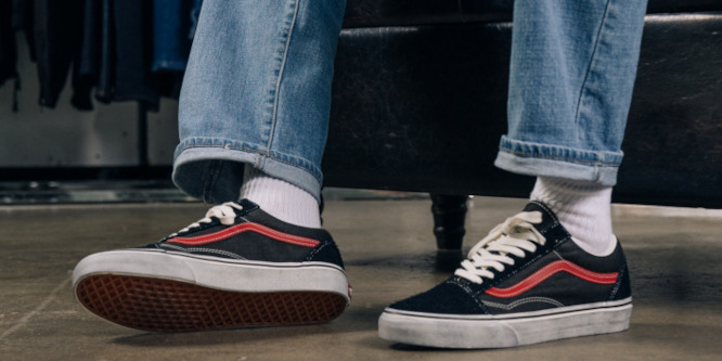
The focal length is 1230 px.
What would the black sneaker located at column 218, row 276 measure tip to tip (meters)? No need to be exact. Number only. 0.3
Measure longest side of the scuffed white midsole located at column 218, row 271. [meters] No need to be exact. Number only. 0.3
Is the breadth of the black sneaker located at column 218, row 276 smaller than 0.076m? no
